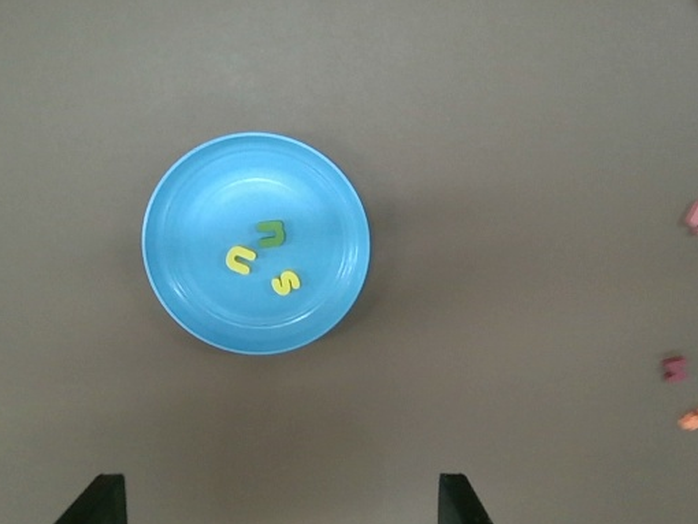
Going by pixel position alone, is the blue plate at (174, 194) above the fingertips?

yes

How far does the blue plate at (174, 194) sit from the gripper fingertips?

34.5 cm

